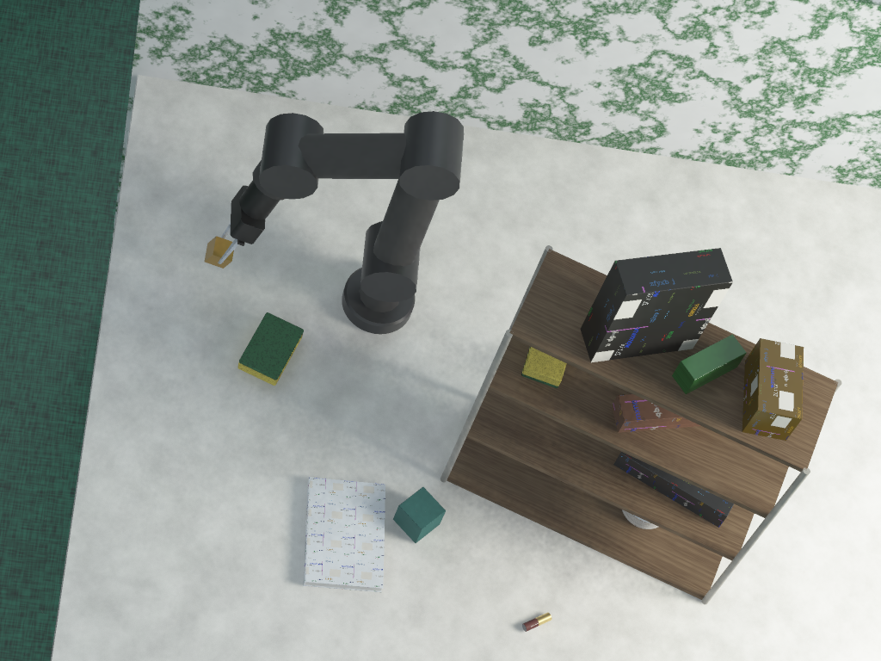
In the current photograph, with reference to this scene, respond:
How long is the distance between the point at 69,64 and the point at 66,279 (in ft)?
1.910

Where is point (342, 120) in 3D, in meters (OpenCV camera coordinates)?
(-0.182, -0.392, 3.952)

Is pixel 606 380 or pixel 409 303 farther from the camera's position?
pixel 409 303

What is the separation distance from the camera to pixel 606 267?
3.903m

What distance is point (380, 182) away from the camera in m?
3.898

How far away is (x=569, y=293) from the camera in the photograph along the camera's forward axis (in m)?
3.244

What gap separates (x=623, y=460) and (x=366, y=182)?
0.777m

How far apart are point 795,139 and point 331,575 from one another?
49.23 inches

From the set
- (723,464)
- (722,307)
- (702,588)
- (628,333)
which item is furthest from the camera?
(722,307)

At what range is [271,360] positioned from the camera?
363.8cm

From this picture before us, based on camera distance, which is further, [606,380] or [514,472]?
[514,472]

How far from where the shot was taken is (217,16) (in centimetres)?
375.5

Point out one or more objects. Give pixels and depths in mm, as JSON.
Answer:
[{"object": "block", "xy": [709, 364], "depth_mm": 3173}]

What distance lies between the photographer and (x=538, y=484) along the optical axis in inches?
143.30

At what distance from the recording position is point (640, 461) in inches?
136.08

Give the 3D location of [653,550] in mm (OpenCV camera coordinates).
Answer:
(363, 375, 3620)

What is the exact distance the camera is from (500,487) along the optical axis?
3622mm

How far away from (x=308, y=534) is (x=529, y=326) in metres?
0.575
